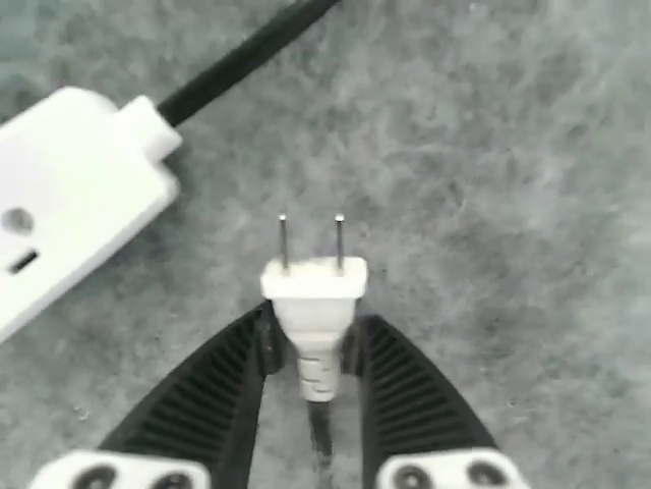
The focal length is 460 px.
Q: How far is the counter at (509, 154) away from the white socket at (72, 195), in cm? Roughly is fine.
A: Approx. 9 cm
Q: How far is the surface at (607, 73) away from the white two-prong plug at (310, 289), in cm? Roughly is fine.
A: Approx. 8 cm
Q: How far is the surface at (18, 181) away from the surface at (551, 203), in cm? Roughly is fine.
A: Approx. 11 cm
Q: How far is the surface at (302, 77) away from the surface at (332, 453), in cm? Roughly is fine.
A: Approx. 10 cm
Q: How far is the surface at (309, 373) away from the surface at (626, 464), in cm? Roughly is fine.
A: Approx. 10 cm
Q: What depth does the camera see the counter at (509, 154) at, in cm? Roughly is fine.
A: Approx. 10 cm
